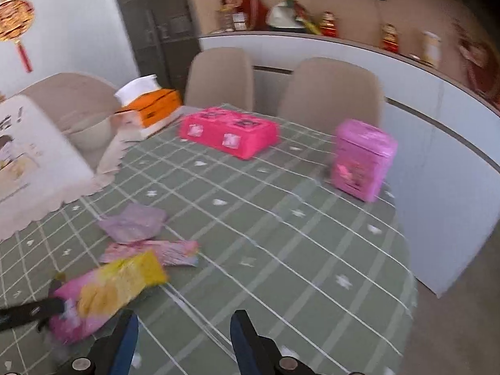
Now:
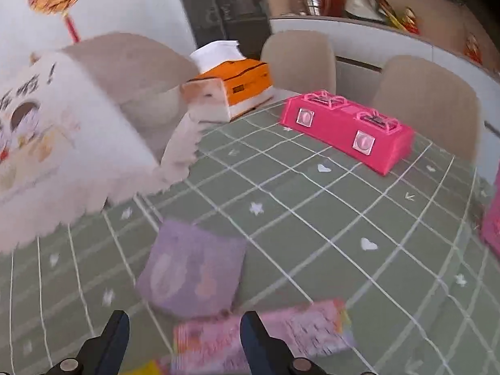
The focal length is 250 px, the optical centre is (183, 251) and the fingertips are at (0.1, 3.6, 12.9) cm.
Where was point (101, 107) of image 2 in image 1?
[56, 139]
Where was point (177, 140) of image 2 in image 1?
[107, 157]
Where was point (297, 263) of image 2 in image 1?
[171, 216]
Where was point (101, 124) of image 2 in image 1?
[56, 151]
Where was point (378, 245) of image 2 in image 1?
[227, 201]
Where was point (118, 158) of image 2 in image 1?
[69, 173]
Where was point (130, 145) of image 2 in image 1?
[76, 164]
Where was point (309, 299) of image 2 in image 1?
[180, 237]
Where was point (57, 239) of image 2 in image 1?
[30, 231]
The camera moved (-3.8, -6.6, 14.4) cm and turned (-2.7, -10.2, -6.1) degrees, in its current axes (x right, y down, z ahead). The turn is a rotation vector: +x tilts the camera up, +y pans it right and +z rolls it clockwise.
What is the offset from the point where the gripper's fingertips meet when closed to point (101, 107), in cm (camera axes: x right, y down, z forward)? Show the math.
Same point in image 1: (56, 139)
Lens distortion: too large to triangulate
Depth ≈ 25.8 cm
Right of the camera ≈ -10.0 cm
Down from the camera ≈ -17.8 cm
From the fingertips = (right, down, depth) - fingertips = (-10.0, -17.8, 25.8) - (0.1, 3.6, 12.9) = (-10.1, -21.4, 12.9) cm
Between the fingers? no
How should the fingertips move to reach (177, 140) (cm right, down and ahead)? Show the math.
Same point in image 1: (107, 157)
Lens distortion: too large to triangulate
Depth ≈ 32.0 cm
Right of the camera ≈ -0.9 cm
Down from the camera ≈ -15.4 cm
From the fingertips = (right, down, depth) - fingertips = (-0.9, -15.4, 32.0) - (0.1, 3.6, 12.9) = (-1.0, -19.0, 19.1) cm
Between the fingers? no
